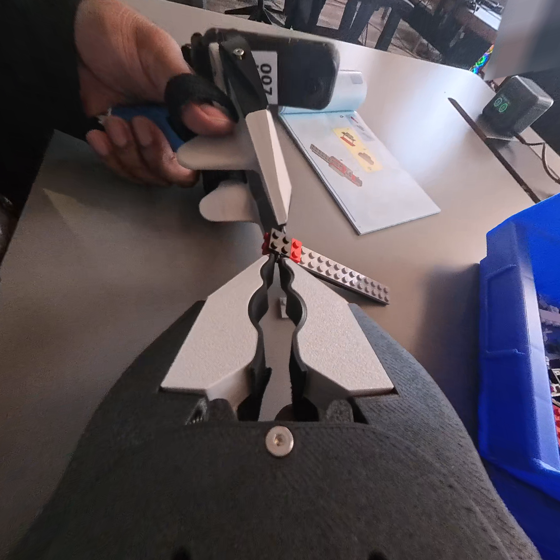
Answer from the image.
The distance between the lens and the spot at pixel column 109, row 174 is 20 cm.
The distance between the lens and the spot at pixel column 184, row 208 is 20 cm.
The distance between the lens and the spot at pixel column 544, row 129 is 85 cm.
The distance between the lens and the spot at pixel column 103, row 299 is 16 cm.
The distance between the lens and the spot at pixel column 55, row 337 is 14 cm.
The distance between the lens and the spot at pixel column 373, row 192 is 27 cm.
